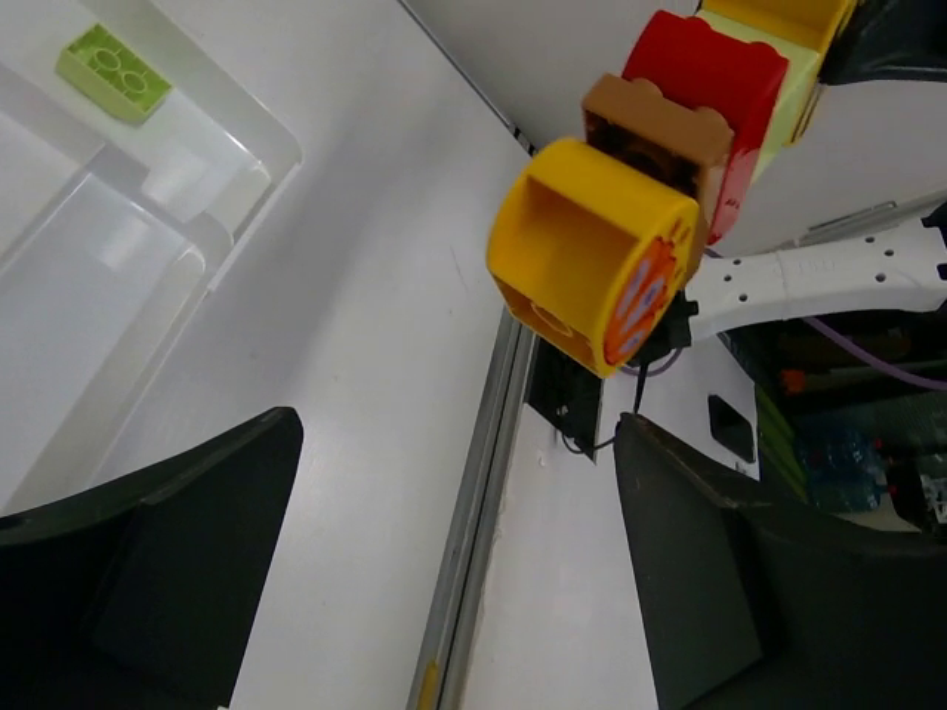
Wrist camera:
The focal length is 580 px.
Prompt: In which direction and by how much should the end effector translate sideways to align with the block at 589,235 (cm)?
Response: Right by 3.0 cm

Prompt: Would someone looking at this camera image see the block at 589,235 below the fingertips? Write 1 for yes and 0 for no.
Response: 0

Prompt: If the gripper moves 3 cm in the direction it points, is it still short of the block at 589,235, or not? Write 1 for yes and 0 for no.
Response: 0

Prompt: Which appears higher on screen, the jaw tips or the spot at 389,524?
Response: The jaw tips

